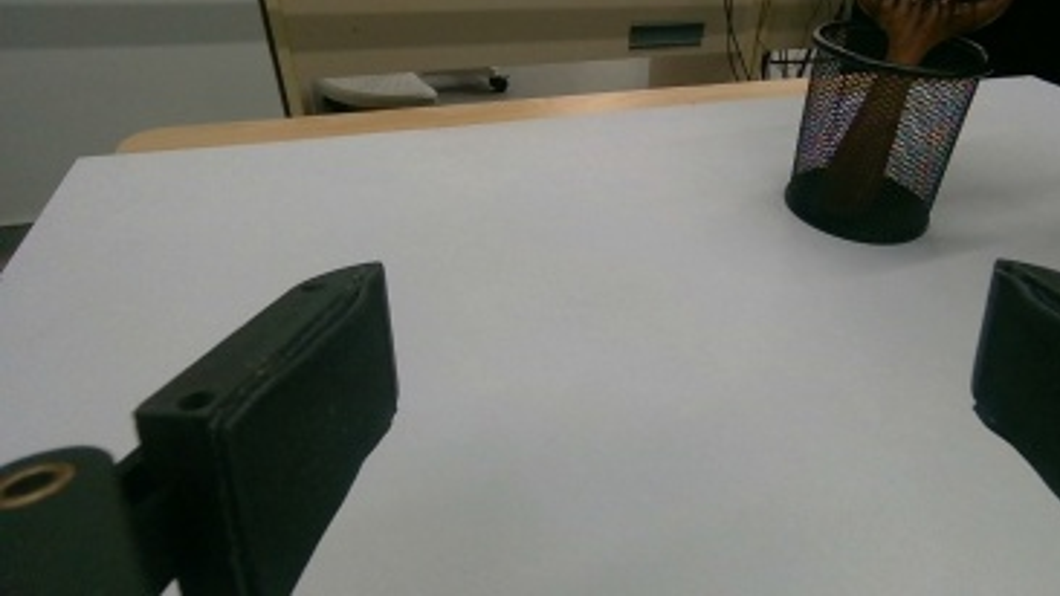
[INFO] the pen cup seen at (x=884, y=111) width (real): 0.075 metres
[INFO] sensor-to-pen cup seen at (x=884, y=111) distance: 0.305 metres
